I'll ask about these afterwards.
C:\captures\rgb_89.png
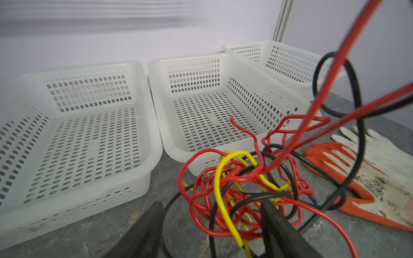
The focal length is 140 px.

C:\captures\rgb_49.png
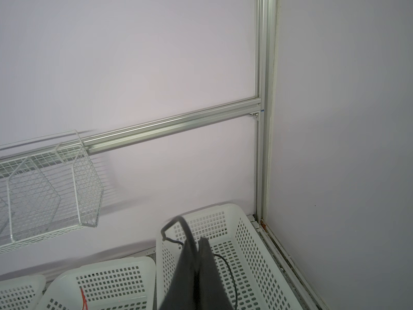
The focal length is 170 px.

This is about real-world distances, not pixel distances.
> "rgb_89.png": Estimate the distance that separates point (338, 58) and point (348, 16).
They're about 660mm apart.
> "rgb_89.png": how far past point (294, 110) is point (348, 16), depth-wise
Looks like 206mm.
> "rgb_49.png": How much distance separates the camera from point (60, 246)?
495mm from the camera.
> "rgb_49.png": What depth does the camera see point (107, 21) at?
Roughly 314mm.
